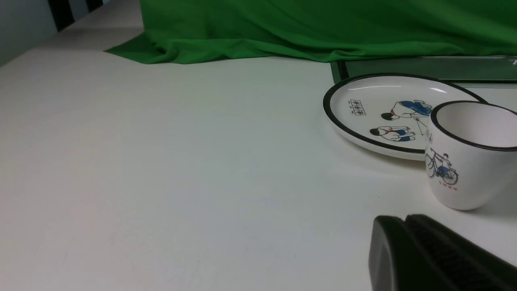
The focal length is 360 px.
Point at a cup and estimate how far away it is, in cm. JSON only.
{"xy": [478, 150], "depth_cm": 26.2}
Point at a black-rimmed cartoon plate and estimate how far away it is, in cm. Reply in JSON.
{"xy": [377, 105], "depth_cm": 46.1}
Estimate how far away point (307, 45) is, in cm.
60.8
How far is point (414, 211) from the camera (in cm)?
31.8
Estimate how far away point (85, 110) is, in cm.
49.0
